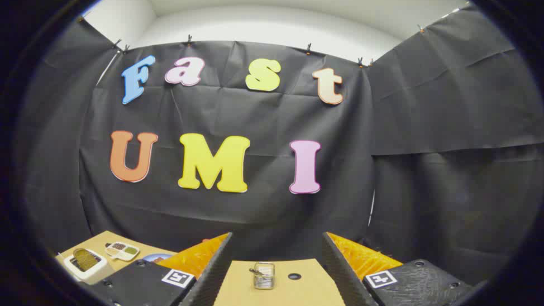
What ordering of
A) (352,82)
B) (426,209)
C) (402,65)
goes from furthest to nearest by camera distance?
(352,82)
(402,65)
(426,209)

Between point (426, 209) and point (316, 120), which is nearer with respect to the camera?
point (426, 209)

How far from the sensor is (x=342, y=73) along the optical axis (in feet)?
3.440

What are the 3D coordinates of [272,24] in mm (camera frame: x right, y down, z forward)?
(-14, -1113, 1017)

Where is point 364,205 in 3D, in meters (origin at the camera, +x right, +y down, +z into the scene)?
(0.549, 0.358, 0.933)

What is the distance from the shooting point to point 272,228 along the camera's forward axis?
2.918 feet

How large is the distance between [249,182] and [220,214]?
25.2cm

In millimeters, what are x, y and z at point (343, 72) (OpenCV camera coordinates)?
(483, -637, 1051)

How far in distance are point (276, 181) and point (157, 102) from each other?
88.1 cm

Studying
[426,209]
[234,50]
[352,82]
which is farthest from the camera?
[352,82]

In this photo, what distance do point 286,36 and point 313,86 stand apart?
1.667ft

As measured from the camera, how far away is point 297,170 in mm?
943

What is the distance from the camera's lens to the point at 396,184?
782 millimetres

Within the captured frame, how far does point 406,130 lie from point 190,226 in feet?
4.218

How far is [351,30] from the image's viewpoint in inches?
43.30

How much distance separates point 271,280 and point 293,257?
421 millimetres

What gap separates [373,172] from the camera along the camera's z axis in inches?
38.12

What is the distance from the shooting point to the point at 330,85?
102.3 centimetres

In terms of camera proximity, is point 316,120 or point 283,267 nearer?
point 283,267

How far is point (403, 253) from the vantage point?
578 mm

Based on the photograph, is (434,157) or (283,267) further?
(283,267)

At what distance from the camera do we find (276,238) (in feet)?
2.911

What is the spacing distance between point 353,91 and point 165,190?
1.317m
